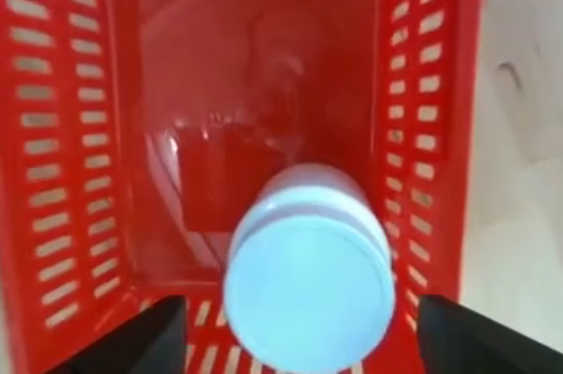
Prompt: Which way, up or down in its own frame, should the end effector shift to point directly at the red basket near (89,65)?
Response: Up

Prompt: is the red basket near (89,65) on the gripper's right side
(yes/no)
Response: No

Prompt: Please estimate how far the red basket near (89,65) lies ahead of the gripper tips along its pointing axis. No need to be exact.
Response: 0.08 meters

